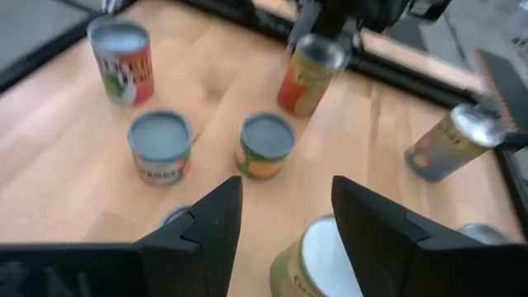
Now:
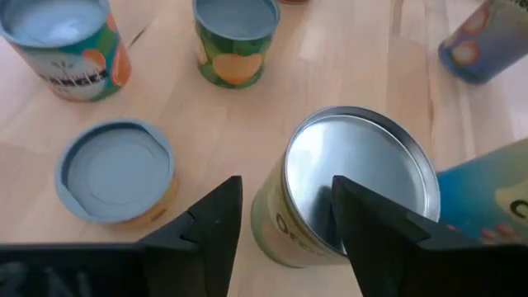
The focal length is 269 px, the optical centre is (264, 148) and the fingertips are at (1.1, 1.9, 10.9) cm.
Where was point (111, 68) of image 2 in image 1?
[185, 165]
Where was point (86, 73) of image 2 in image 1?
[170, 169]
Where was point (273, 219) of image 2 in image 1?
[291, 279]
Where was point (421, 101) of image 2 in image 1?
[392, 192]
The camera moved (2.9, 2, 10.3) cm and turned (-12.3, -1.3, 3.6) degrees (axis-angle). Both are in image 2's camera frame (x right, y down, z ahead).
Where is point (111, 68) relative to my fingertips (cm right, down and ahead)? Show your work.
Same point in image 1: (185, 165)
Lens distortion: small
Without the rotation = (185, 165) rotated by (12.3, 1.3, -3.6) degrees = (190, 112)
Shift in x = 190 - 111 = 79 px
Pixels from centre = 190 - 264 = -74 px
Depth = (focal length * move right - pixels from centre * move ahead) / shift = (269 * 2.9 - (-74) * 10.3) / 79 = (780.1 - (-762.2)) / 79 = 1542.3 / 79 = 19.5 cm
Right of the camera = (x - centre x) * depth / focal length = (111 - 264) * 19.5 / 269 = -11.1 cm
Down from the camera = (y - centre y) * depth / focal length = (68 - 148) * 19.5 / 269 = -5.8 cm
Offset = (right, down, depth) - fingertips = (-11.1, -5.8, 19.5) - (1.1, 1.9, 10.9) = (-12.2, -7.7, 8.6) cm
If I closed now, would that point be between the fingertips? no
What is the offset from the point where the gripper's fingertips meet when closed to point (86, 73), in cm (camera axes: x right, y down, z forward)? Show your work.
Same point in image 1: (170, 169)
Lens distortion: small
Without the rotation = (170, 169) rotated by (12.3, 1.3, -3.6) degrees = (176, 117)
Shift in x = 176 - 86 = 90 px
Pixels from centre = 176 - 264 = -88 px
Depth = (focal length * move right - pixels from centre * move ahead) / shift = (269 * 2.9 - (-88) * 10.3) / 90 = (780.1 - (-906.4)) / 90 = 1686.5 / 90 = 18.7 cm
Right of the camera ≈ -12.5 cm
Down from the camera ≈ -5.3 cm
Offset = (right, down, depth) - fingertips = (-12.5, -5.3, 18.7) - (1.1, 1.9, 10.9) = (-13.6, -7.2, 7.8) cm
If I closed now, would that point be between the fingertips? no
